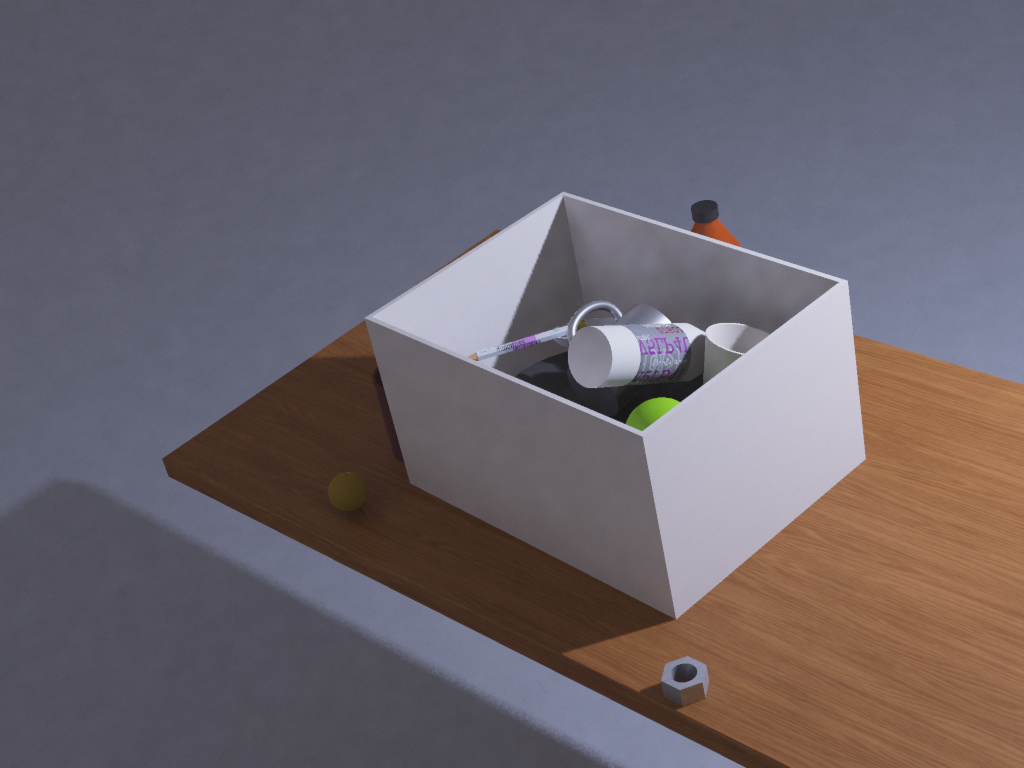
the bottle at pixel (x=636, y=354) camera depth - 5.7 ft.
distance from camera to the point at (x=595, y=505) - 5.7 ft.
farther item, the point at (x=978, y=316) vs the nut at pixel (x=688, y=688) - The point at (x=978, y=316).
